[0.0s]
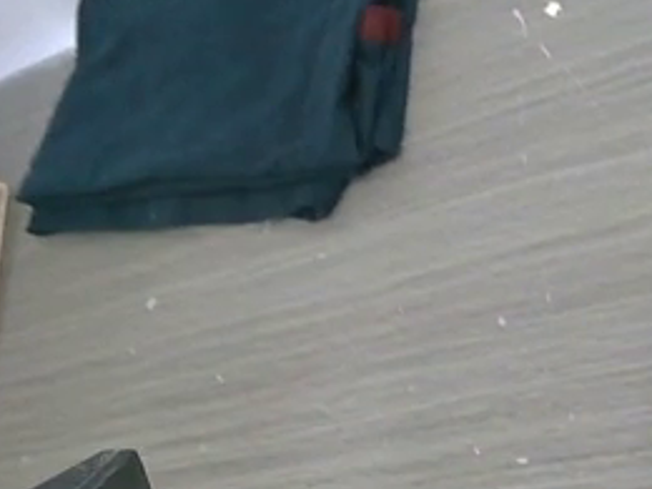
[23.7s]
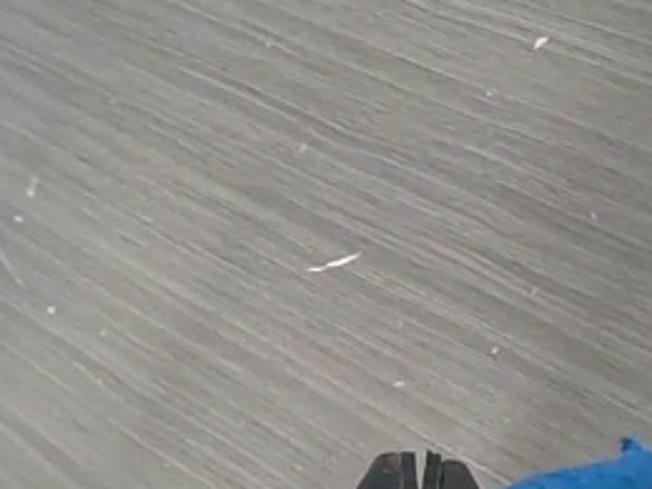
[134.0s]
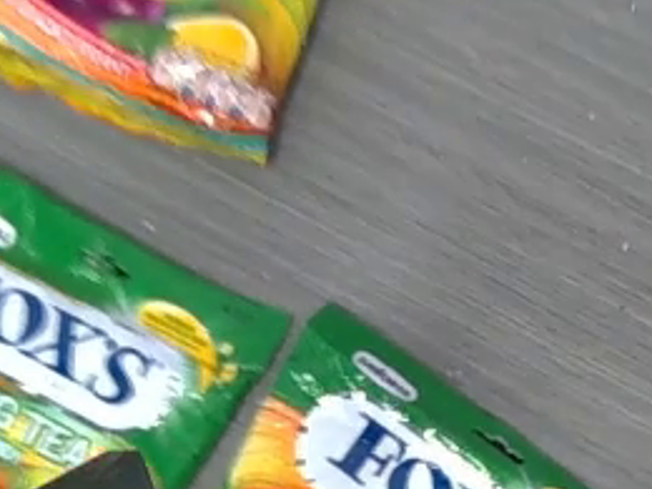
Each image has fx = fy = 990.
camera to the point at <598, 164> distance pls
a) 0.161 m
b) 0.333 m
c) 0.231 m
b)

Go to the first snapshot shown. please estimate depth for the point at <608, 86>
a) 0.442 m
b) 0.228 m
a)

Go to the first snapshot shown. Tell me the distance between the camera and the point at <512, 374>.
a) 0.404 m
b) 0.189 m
a)

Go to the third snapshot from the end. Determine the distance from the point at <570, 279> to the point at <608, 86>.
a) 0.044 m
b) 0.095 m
b)

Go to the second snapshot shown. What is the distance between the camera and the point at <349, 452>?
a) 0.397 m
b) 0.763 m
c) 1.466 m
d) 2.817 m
a)

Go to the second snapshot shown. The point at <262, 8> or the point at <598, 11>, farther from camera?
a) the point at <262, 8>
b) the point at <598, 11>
a)

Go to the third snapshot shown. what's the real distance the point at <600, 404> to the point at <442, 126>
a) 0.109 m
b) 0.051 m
a)

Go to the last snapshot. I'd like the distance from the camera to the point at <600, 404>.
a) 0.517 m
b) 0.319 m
b)

